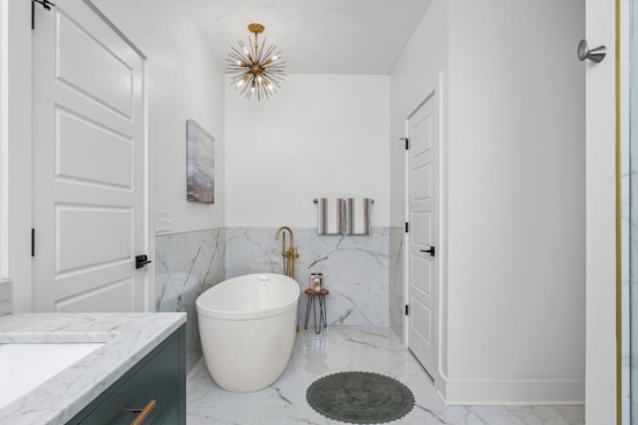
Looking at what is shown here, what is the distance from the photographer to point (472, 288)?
2189 millimetres

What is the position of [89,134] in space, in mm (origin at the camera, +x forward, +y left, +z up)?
(1472, 963, 327)

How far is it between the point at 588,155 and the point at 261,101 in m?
3.07

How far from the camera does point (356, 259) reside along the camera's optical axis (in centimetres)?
373

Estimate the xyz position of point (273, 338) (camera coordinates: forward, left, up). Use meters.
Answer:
(2.22, 0.29, -0.79)

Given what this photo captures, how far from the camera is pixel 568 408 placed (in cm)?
216

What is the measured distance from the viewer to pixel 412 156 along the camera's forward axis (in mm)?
3053

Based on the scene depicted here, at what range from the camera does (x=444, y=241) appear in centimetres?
225

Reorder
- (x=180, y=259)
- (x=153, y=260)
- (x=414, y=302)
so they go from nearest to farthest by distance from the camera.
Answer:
(x=153, y=260) → (x=180, y=259) → (x=414, y=302)

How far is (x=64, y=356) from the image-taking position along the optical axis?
80cm

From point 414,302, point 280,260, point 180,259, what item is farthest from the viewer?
point 280,260

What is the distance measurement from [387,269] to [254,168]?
175 centimetres

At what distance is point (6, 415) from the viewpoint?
49 centimetres

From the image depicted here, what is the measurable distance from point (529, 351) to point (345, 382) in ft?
3.84

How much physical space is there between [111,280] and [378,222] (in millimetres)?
2664

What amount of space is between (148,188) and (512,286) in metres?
2.22

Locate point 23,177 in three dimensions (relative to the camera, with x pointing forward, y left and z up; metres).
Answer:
(1.11, 0.94, 0.11)

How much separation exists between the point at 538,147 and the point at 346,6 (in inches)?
62.8

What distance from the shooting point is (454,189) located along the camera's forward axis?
2.19 metres

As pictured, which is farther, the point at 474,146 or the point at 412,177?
the point at 412,177

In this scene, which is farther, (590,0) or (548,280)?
(548,280)

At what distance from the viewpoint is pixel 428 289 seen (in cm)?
261

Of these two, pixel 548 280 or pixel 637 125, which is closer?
pixel 637 125
